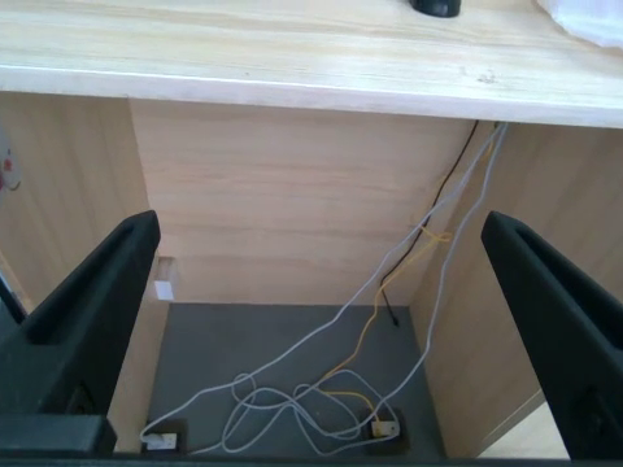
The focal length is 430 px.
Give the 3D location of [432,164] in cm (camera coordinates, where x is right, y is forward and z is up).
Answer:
(26.7, 98.5, 15.1)

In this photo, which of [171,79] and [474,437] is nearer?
[171,79]

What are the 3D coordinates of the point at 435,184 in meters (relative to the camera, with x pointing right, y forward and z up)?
(0.284, 1.027, 0.110)

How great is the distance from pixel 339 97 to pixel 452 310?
0.878 metres

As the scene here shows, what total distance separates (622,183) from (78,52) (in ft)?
2.226

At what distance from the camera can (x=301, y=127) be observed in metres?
0.893

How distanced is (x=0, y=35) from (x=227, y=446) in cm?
98.0

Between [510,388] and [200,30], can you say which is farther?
[510,388]

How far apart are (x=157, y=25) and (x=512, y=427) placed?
893 millimetres

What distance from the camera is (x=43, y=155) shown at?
1.673 ft

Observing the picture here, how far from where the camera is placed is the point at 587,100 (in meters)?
0.347

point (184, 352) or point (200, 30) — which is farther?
point (184, 352)

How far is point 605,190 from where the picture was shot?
0.658 m

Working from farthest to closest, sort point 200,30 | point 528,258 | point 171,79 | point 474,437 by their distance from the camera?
point 474,437, point 200,30, point 171,79, point 528,258

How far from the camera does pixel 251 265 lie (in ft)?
3.879

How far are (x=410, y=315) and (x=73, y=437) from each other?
4.333ft

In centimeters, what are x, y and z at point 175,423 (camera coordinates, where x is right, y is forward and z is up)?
(-33.2, 106.0, -46.8)

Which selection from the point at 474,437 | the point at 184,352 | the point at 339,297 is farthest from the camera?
the point at 339,297

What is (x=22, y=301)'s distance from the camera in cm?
50.0

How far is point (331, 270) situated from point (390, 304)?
0.788ft

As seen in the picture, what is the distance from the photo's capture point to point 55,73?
293 millimetres

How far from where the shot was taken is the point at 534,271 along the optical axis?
0.108 metres

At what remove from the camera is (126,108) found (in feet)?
2.680
